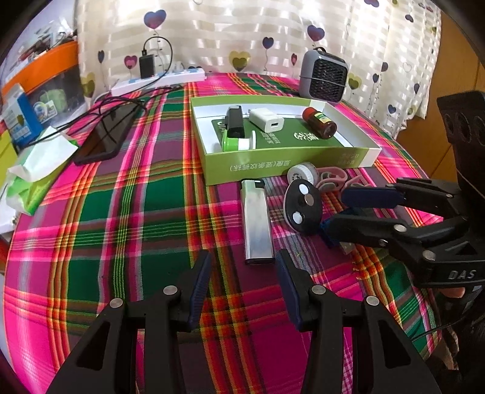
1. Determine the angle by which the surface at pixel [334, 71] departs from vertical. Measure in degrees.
6
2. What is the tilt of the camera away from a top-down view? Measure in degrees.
41
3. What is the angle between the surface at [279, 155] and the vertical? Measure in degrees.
2
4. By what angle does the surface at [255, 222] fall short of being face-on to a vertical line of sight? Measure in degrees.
0
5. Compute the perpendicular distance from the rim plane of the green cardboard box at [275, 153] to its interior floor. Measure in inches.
1.3
